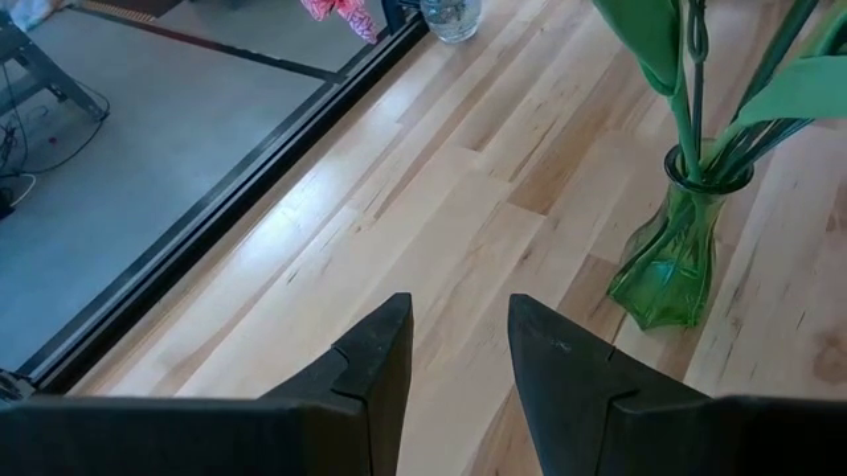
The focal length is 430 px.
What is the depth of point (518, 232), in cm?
35.8
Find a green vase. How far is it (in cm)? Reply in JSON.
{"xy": [659, 286], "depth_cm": 26.7}
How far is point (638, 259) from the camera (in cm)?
26.6
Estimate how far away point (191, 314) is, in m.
0.39
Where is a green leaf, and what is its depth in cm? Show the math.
Pixel: (803, 94)
Endpoints: (789, 65), (794, 117)
Apparent size = sqrt((794 - 789)^2 + (117 - 65)^2) = 52 px
True size ≈ 1.8 cm
Depth = focal length * true size / apparent size = 430 * 1.8 / 52 = 14.9 cm
